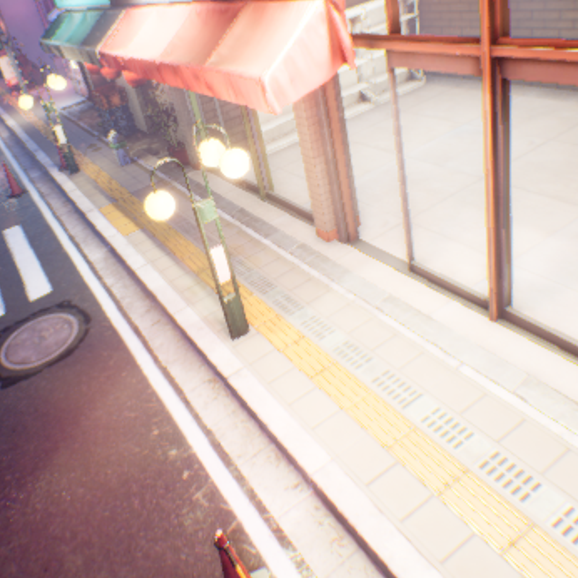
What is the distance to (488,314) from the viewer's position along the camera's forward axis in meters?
5.59

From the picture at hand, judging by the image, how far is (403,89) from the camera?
11440mm

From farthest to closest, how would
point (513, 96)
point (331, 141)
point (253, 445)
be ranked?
point (513, 96) → point (331, 141) → point (253, 445)

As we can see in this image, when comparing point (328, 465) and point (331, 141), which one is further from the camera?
point (331, 141)

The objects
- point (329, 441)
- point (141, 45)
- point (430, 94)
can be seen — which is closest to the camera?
point (329, 441)

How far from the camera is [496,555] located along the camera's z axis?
396 cm

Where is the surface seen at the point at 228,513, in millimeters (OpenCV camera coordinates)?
(-532, 1768, 4667)

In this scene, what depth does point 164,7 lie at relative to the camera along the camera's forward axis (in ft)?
22.6

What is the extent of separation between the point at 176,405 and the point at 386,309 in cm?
241

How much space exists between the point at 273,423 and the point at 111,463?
5.28 feet

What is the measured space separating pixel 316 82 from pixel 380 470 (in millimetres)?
3241

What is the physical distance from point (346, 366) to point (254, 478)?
1332 millimetres

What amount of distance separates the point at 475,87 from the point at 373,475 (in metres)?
9.03

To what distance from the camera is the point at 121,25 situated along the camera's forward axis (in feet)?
25.8

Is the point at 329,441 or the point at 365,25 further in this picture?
the point at 365,25

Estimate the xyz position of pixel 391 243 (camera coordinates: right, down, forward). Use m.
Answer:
(1.26, -0.63, 6.98)

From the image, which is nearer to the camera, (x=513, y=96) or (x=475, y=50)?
(x=475, y=50)

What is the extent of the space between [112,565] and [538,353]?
3.99m

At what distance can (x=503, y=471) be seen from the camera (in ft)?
14.4

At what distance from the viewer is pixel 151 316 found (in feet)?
22.7

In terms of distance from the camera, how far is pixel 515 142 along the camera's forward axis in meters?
8.61

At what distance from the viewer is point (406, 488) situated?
4.39 metres

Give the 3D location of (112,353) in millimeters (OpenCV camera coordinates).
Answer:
(-2160, 749, 6475)
